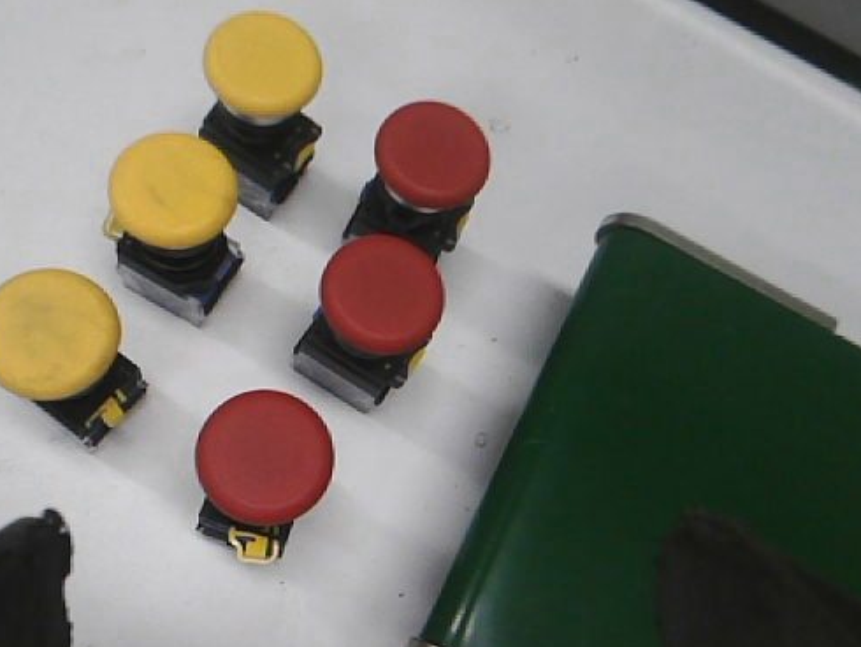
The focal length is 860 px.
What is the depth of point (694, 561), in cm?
9.8
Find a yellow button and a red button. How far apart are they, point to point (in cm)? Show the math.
Yellow button: pixel (48, 327), depth ≈ 23.9 cm
Red button: pixel (262, 449), depth ≈ 23.7 cm
Difference in the image plane ≈ 6.8 cm
Depth difference = 23.9 − 23.7 = 0.2 cm
Total distance = √(difference in the image plane² + depth difference²) = √(6.8² + 0.2²) = 6.8 cm
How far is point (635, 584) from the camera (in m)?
0.249
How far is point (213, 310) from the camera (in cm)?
32.5
